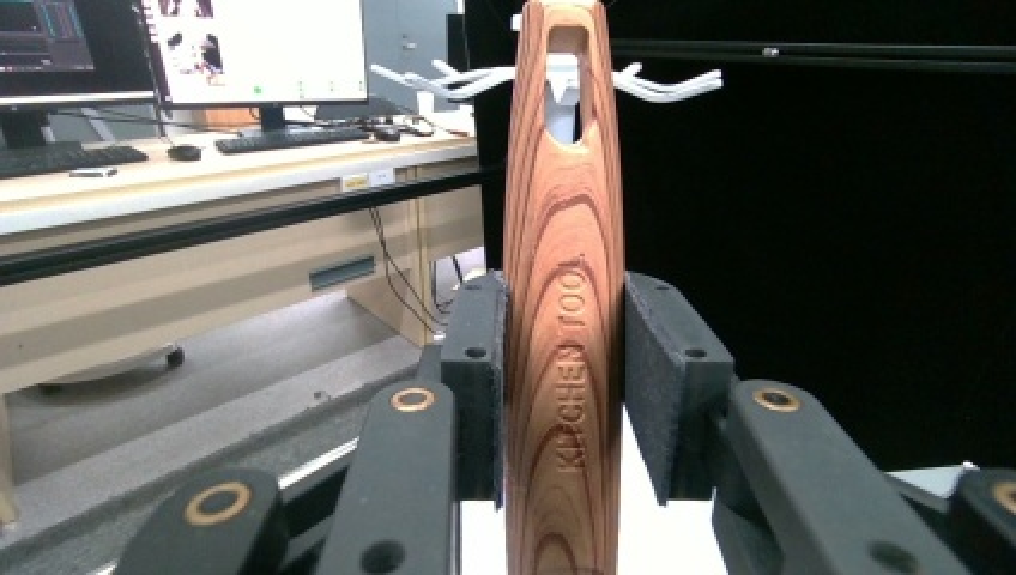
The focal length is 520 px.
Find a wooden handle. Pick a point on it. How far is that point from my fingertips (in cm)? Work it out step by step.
Where the fingertips would meet: at (552, 322), depth ≈ 11.4 cm
Wooden handle: at (561, 202), depth ≈ 9.8 cm
Ahead = object depth - fingertip depth = 9.8 - 11.4 = -1.6 cm
Right of the fingertips ≈ 0.1 cm
Down from the fingertips ≈ -2.4 cm
Total distance = sqrt(ahead^2 + right^2 + down^2) = sqrt((-1.6)^2 + 0.1^2 + (-2.4)^2) = 2.9 cm
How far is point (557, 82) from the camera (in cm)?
10.5
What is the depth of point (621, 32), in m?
1.166
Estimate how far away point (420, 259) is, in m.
1.774
